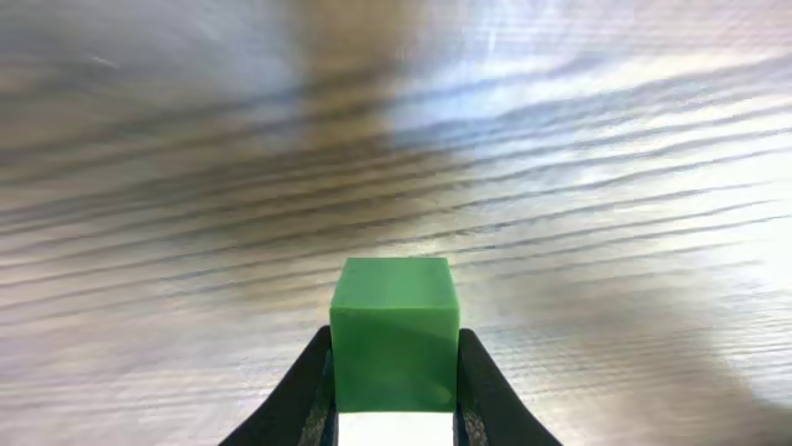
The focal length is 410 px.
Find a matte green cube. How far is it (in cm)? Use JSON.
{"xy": [394, 307], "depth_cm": 8.0}
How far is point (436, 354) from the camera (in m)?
0.081
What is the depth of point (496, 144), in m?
0.153
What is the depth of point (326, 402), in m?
0.071
